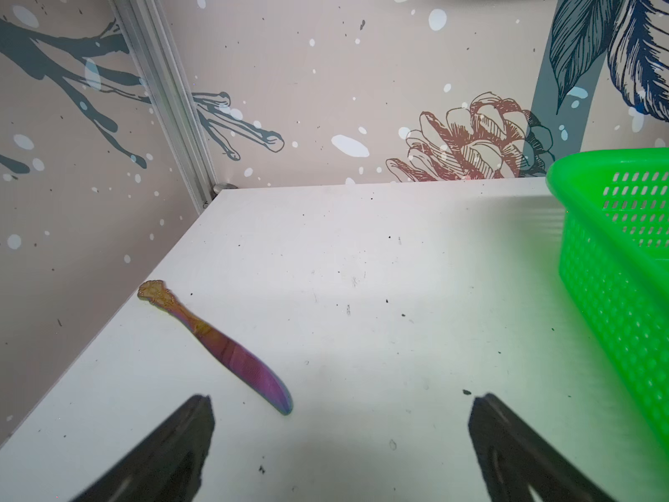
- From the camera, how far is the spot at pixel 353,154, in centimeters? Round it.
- Somewhere near 48 cm.
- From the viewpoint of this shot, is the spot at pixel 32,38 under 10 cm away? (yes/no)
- No.
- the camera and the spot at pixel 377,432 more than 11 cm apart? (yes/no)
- Yes.
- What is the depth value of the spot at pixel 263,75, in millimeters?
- Close to 432 mm.
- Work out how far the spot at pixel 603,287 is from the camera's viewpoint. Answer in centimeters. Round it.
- I'd say 19 cm.
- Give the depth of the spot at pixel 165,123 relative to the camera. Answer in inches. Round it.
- Maybe 17 in.
